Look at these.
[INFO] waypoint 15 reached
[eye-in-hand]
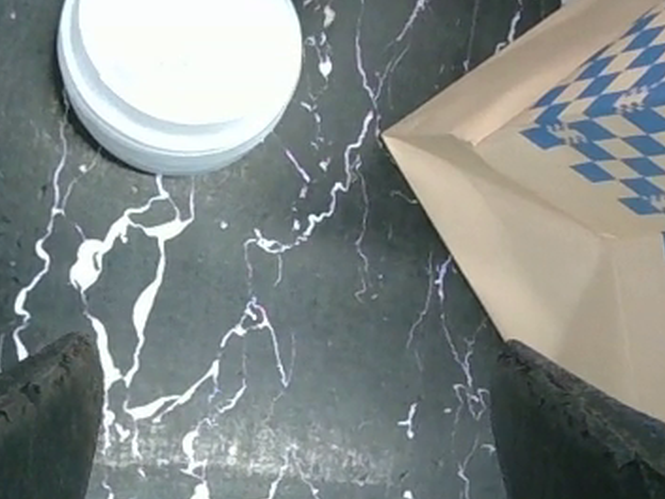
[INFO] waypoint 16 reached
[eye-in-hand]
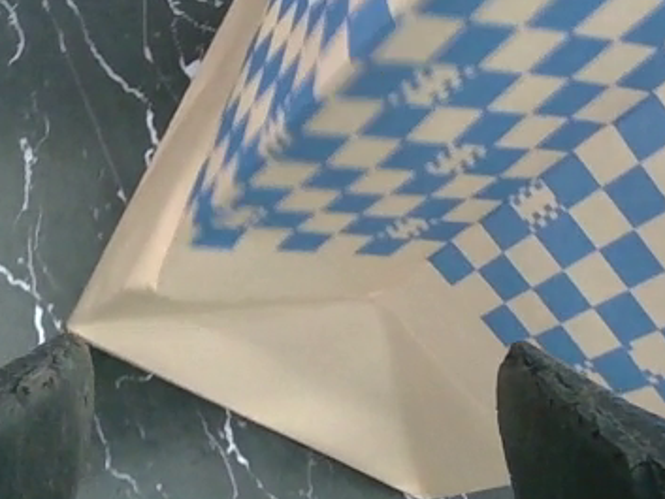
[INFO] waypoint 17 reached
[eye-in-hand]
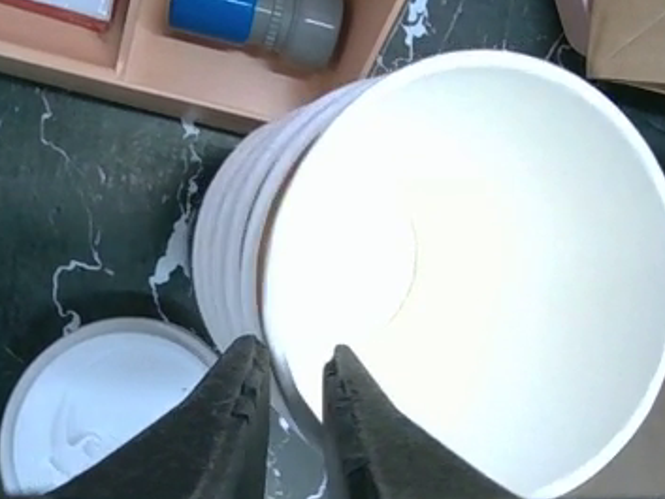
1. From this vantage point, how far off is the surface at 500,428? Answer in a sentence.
It's roughly 183 mm from the lens.
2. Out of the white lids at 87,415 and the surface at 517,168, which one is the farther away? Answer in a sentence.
The white lids at 87,415 are further away.
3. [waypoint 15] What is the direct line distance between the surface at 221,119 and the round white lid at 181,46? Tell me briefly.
Roughly 31 mm in a straight line.
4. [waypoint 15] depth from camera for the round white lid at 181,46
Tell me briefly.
Roughly 294 mm.
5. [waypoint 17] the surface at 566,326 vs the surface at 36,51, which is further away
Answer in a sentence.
The surface at 36,51 is further away.
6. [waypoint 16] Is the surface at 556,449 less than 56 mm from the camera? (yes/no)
no
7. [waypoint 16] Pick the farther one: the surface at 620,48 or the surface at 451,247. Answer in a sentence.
It would be the surface at 451,247.
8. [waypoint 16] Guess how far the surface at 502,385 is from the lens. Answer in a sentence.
Its depth is about 149 mm.
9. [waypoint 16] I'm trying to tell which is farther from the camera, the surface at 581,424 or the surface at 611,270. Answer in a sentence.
The surface at 611,270 is the farther one.
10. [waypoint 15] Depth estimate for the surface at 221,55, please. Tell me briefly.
Looks like 298 mm.
